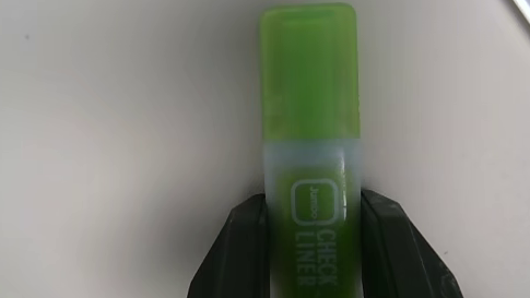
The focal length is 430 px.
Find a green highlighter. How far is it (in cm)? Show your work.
Location: (307, 40)
Edge pixels: (266, 194), (360, 190)
Span in the image = √((360 - 266)² + (194 - 190)²) = 94 px
True span ≈ 2.4 cm
Distance = focal length × true span / span in the image = 430 × 2.4 / 94 = 11.0 cm
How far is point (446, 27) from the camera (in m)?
0.113
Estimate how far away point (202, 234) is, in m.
0.126
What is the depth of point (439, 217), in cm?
12.2
